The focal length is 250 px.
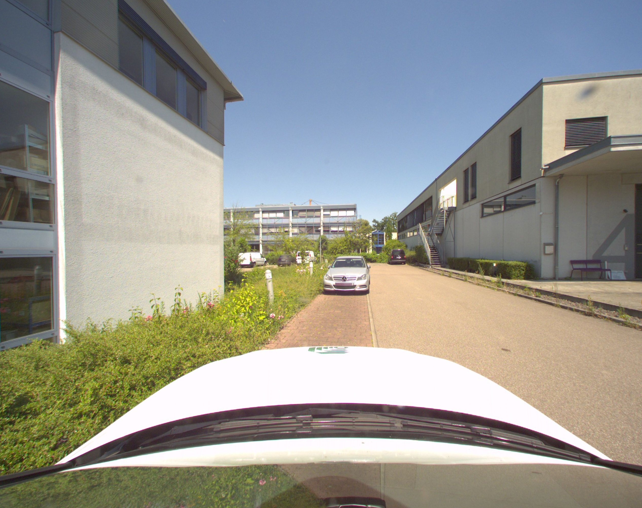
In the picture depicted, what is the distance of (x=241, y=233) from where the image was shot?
46020mm

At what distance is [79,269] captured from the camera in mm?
5678

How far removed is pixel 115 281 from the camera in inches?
254

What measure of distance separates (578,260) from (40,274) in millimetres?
18893

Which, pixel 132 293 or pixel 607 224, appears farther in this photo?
pixel 607 224

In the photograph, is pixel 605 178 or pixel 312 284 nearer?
pixel 312 284

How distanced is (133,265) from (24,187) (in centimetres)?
257

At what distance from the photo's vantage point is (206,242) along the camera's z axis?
992cm

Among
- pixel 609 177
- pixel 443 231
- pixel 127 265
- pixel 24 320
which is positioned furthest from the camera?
pixel 443 231

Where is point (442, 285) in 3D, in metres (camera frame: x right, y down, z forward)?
(5.66, 1.45, 11.35)

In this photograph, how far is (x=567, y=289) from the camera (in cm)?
845

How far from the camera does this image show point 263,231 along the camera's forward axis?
48257mm

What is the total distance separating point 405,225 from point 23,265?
47770 millimetres

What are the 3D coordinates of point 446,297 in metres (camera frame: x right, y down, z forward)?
(4.38, 1.47, 8.50)

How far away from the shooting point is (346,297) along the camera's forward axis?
8609 mm

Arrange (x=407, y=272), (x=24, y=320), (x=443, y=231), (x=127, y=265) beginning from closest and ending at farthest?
(x=24, y=320)
(x=127, y=265)
(x=407, y=272)
(x=443, y=231)

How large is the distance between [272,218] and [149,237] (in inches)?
1624

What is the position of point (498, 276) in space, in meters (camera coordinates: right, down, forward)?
(9.36, 1.18, 12.86)

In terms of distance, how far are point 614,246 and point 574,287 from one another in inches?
179

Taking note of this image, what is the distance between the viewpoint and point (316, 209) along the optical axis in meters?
46.2

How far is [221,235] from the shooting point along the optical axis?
10.9 metres

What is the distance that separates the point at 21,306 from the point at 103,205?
2.60 m

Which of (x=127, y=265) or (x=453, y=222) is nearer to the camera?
(x=127, y=265)
